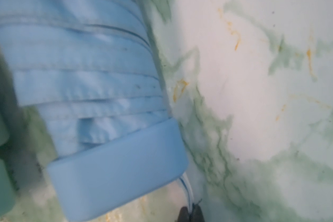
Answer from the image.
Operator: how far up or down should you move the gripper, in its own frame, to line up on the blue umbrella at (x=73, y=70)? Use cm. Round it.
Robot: up: 7
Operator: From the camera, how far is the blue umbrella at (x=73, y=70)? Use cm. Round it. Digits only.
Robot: 6
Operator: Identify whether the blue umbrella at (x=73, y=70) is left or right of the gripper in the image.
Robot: left
